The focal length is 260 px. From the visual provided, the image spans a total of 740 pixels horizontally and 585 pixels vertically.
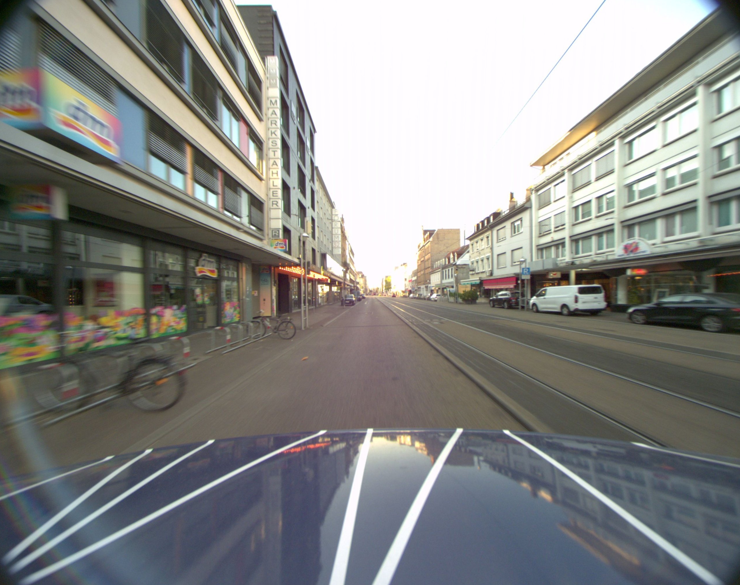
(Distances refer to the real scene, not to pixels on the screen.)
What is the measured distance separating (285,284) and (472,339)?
15970mm

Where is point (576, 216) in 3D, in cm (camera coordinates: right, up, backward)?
(1714, 630, -2208)

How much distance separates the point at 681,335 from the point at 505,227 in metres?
25.4

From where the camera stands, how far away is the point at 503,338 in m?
8.73

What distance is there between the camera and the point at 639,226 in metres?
16.9

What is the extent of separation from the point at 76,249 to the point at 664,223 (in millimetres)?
26550

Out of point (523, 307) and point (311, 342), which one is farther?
point (523, 307)

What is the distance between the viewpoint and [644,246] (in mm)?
14857

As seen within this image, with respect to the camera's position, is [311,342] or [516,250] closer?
[311,342]

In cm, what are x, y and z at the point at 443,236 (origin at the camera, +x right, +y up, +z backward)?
(2063, 1559, -7459)

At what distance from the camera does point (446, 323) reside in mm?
13287

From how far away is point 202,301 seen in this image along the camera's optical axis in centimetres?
1038

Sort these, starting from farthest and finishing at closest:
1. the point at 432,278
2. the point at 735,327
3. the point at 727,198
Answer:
the point at 432,278 → the point at 727,198 → the point at 735,327

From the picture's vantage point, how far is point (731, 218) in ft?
40.9

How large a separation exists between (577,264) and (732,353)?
56.1 feet

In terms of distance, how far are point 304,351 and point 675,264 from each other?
19803 mm

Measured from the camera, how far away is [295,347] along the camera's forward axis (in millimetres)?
8538

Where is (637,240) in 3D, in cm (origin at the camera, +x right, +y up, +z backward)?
(1541, 301, -1529)

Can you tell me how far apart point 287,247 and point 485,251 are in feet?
101

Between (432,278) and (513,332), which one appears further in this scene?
(432,278)

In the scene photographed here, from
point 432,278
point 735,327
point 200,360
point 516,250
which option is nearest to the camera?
point 200,360

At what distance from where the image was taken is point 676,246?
14.7m

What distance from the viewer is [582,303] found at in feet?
52.2
